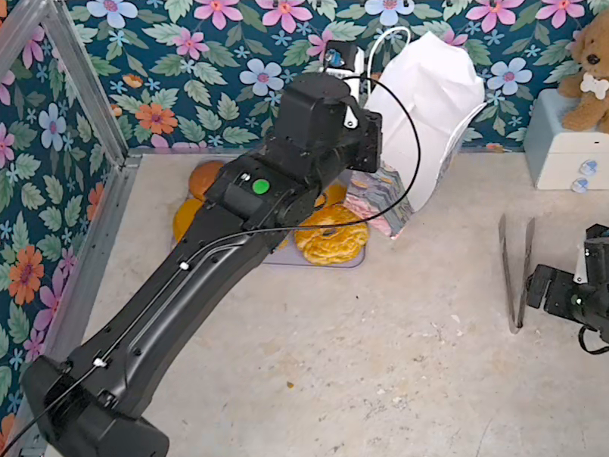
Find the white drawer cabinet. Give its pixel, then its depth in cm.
(560, 158), 108.5 cm
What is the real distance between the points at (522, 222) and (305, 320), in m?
0.47
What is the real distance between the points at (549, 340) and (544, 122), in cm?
41.7
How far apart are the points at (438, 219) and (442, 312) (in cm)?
19.8
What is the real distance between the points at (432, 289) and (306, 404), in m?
0.30
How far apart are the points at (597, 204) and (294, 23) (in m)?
0.71
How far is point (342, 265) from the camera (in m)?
1.02
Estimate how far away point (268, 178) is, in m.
0.51
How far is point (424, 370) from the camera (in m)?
0.92
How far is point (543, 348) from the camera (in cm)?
94.0
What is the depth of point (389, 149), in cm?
96.9
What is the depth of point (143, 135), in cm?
124.1
